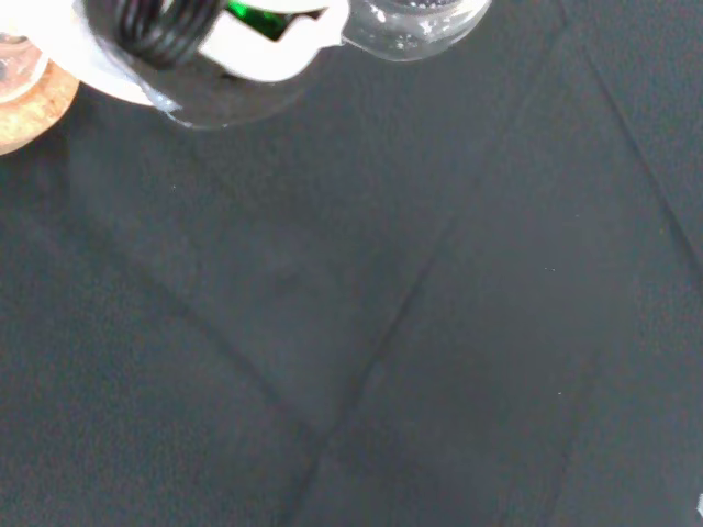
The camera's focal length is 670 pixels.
From the camera's viewpoint, is the spot at pixel 149,416 closer in than the spot at pixel 309,415?
Answer: Yes
Work out whether the spot at pixel 292,444 or the spot at pixel 539,21 is the more distant one.
Answer: spot at pixel 539,21
Work out how far the spot at pixel 515,38 is from the camera's viewpoint. Use meters. Number only.
Answer: 0.520
If I'm looking through this camera, how far away is the spot at pixel 492,53 in meters? Number only.
Answer: 0.500
